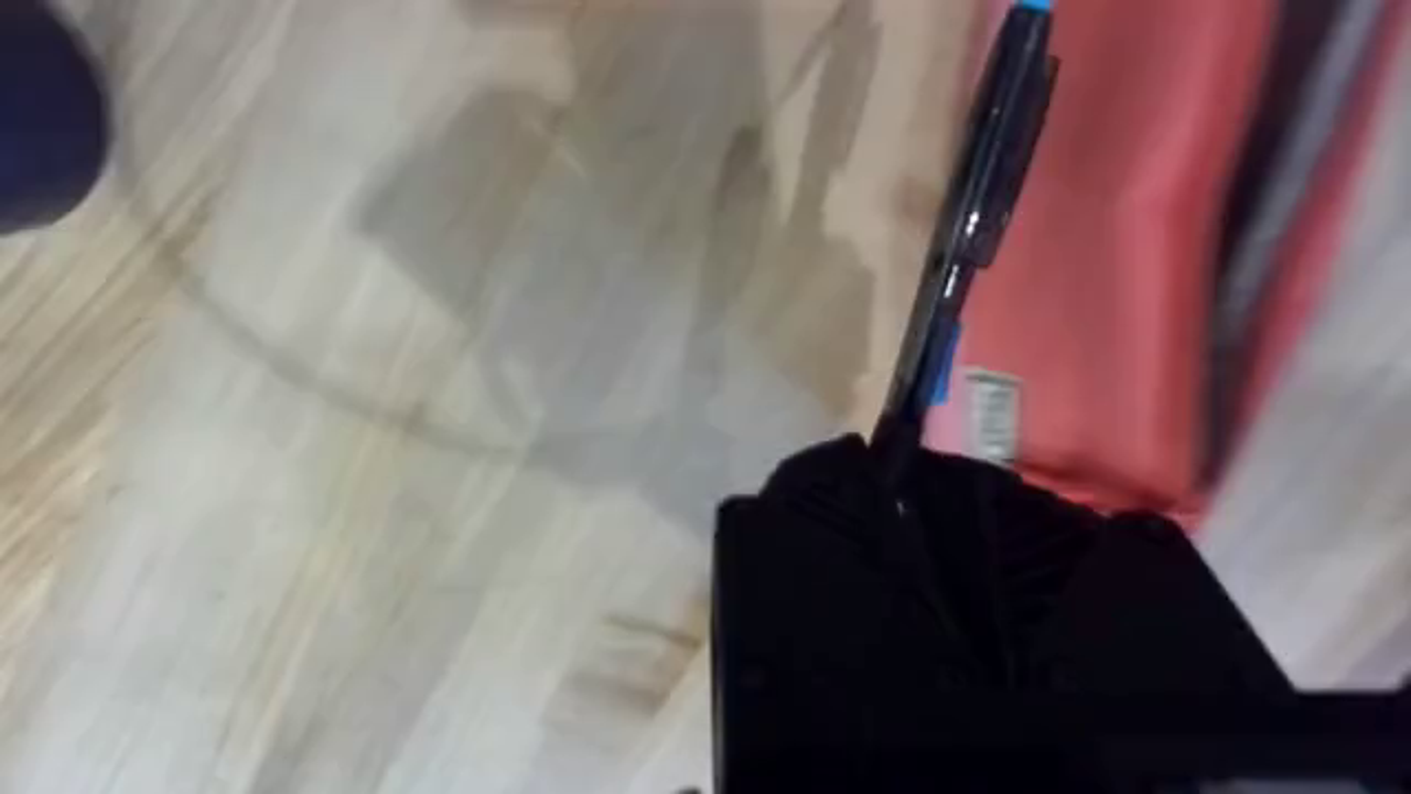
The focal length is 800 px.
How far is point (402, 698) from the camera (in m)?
0.323
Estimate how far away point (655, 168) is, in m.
0.263
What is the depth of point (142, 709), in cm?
30.5
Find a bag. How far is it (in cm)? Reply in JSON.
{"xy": [1147, 245], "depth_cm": 22.1}
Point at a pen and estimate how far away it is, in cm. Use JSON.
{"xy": [971, 221], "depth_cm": 17.9}
